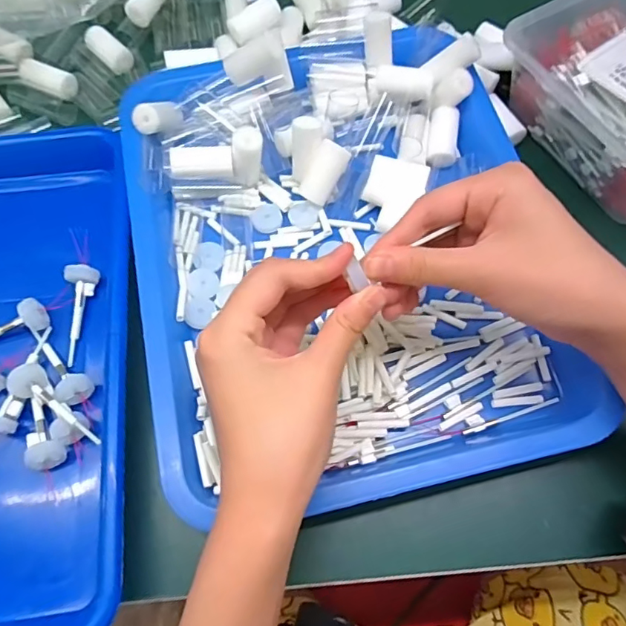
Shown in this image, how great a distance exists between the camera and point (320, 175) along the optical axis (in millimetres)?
356

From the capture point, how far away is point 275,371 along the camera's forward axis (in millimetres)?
226

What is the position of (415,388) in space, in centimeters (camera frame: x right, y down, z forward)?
(6.3, 4.7, 31.1)

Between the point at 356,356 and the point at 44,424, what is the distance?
190 millimetres

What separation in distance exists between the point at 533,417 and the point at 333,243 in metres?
0.171

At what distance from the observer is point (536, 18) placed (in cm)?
36.9

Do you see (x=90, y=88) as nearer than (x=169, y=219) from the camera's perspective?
No

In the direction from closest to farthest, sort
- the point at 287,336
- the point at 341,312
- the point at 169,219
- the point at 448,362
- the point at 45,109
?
the point at 341,312, the point at 287,336, the point at 448,362, the point at 169,219, the point at 45,109

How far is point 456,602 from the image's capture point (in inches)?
21.56

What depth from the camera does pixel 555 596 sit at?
1.510 feet

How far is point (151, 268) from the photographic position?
32.5 cm

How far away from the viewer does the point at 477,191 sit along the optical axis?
0.240 meters

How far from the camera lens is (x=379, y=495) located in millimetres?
268

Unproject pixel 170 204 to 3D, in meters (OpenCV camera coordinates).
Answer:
(-0.100, -0.076, 0.366)

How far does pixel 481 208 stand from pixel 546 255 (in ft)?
0.119

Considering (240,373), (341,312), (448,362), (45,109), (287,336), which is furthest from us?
(45,109)

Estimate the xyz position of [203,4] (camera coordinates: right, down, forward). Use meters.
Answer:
(-0.094, -0.263, 0.450)

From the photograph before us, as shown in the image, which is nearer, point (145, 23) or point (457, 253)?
point (457, 253)

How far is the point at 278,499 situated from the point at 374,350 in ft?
0.425

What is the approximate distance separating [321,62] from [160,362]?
0.253 metres

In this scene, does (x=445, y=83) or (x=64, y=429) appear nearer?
(x=64, y=429)

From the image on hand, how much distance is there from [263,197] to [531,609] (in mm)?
433

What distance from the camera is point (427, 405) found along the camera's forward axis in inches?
12.13
